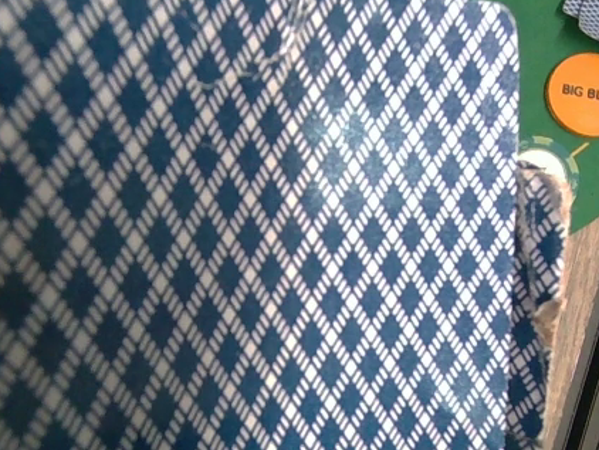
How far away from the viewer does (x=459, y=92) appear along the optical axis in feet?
0.173

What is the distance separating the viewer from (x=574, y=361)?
0.950 ft

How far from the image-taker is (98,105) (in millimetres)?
44

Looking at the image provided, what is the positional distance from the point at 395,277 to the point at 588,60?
1.041 ft

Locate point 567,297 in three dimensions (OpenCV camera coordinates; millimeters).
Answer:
(144, 39, 295)

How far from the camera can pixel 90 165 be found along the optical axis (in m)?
0.044

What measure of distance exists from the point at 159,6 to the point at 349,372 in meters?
0.035

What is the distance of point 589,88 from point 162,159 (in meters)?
0.323

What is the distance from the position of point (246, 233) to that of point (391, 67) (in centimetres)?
2.0

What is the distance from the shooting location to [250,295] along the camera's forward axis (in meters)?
0.049

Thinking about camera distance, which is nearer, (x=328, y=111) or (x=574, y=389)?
(x=328, y=111)

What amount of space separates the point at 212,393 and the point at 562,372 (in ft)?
0.950

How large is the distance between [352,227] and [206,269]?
0.046 feet

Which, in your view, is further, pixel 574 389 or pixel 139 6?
pixel 574 389

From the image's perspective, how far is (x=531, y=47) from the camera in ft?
1.049

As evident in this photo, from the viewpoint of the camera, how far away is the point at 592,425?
0.285m

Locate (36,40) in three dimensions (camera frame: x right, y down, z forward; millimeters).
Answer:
(-19, -13, 41)

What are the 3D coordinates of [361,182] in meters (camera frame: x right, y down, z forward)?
(0.006, -0.004, 0.052)

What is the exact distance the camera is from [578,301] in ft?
0.968

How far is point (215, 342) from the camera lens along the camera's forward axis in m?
0.048

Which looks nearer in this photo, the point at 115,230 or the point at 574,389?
the point at 115,230
